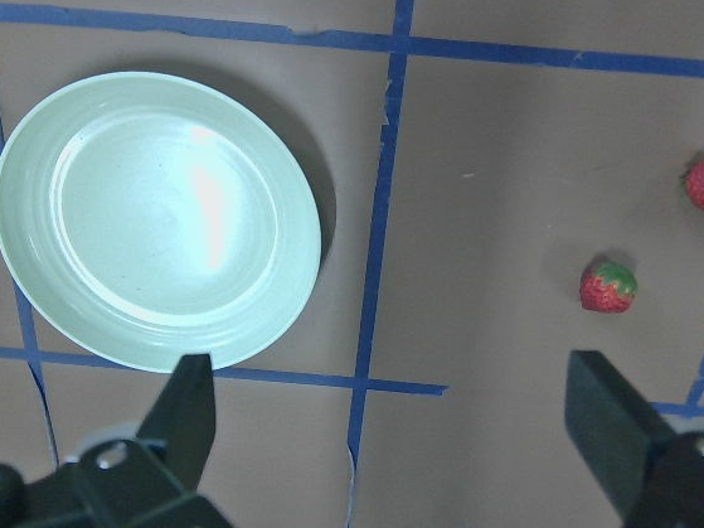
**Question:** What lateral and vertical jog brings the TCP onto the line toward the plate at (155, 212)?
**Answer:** 135 mm left / 2 mm up.

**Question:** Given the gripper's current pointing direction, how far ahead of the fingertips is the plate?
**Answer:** 211 mm.

